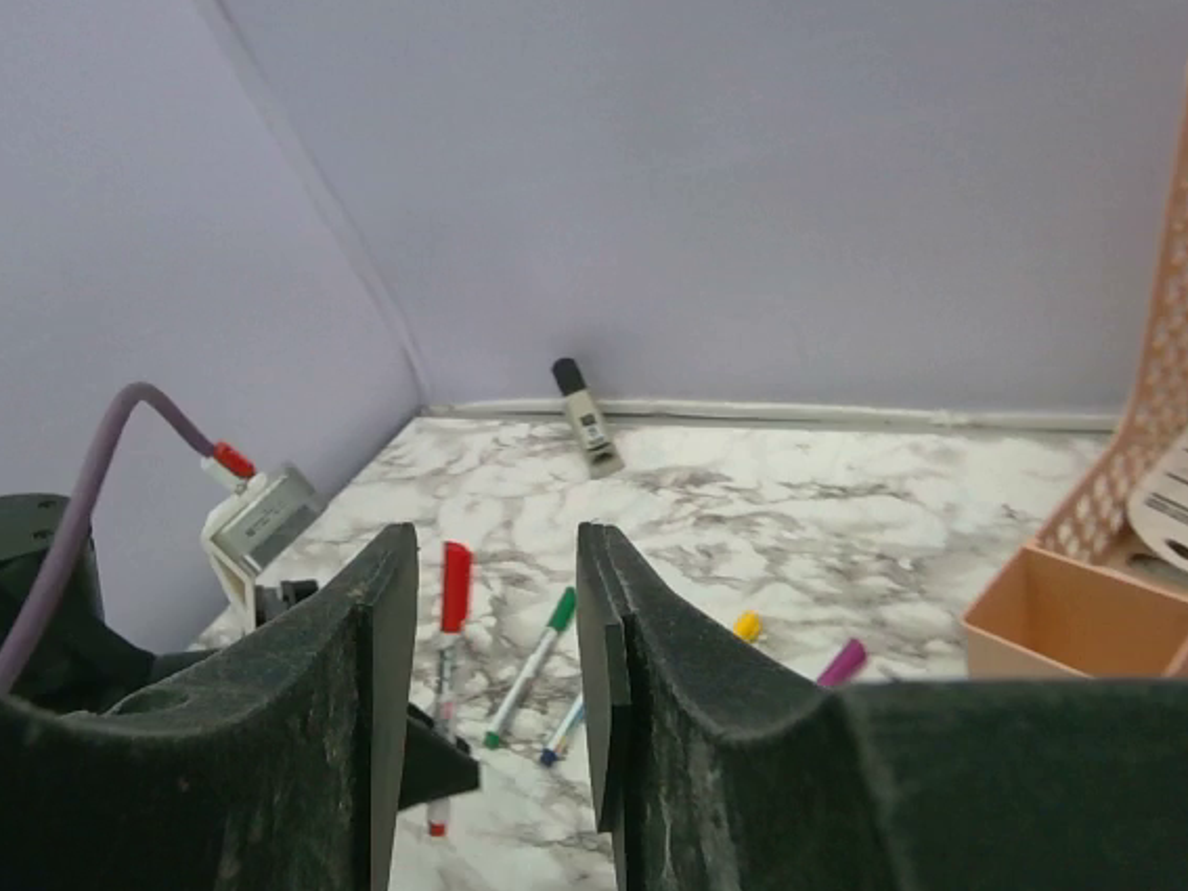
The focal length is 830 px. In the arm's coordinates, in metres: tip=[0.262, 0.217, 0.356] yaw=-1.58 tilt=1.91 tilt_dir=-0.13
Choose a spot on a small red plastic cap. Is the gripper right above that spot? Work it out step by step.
Small red plastic cap: at (227, 453)
Going straight down, the gripper lands: below the picture
Offset right in the picture ≈ -0.149 m
Offset up in the picture ≈ 0.188 m
Picture right, in the arm's axes = (cos(yaw), sin(yaw)) = (cos(-1.58), sin(-1.58)) = (-0.009, -1.000)
Picture up, in the arm's axes = (-sin(yaw), cos(yaw)) = (1.000, -0.009)
Move = offset right × picture right + offset up × picture up = -0.149 × (-0.009, -1.000) + 0.188 × (1.000, -0.009) = (0.189, 0.147) m
Target = tip + move = (0.262, 0.217) + (0.189, 0.147) = (0.451, 0.364) m
Distance to move = √(0.189² + 0.147²) = 0.239 m
Lined up (within 0.02 m)? 0.239 ≥ 0.02, so no
